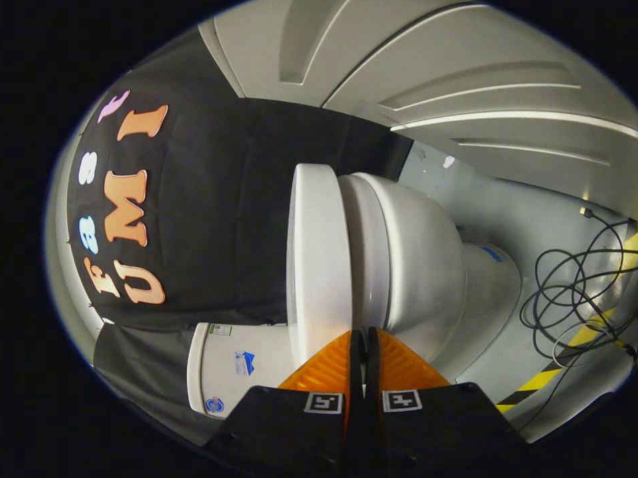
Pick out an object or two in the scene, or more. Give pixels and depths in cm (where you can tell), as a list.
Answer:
- lid (318,265): 13.2 cm
- floor (506,211): 42.1 cm
- bowl (419,265)

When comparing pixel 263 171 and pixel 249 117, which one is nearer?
pixel 249 117

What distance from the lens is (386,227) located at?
0.155 meters

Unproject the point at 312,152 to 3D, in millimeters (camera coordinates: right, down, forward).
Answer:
(-54, -517, 1058)

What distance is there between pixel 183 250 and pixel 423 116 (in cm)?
132.3

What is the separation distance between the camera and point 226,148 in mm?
911

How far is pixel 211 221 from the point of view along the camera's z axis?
3.555ft

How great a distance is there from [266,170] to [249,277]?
2.534 feet

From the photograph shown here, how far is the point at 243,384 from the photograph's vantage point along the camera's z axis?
0.376 m

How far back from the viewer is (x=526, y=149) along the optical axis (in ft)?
0.500

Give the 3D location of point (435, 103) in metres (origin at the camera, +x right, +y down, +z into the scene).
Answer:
(0.126, -0.189, 0.179)

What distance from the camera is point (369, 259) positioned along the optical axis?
143 millimetres

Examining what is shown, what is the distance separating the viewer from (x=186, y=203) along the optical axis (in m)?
0.981

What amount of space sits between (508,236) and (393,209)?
0.504 meters

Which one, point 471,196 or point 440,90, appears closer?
point 440,90

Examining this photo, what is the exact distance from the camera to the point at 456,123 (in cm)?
20.2

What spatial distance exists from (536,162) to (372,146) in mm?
1073

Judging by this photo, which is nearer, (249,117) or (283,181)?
(249,117)
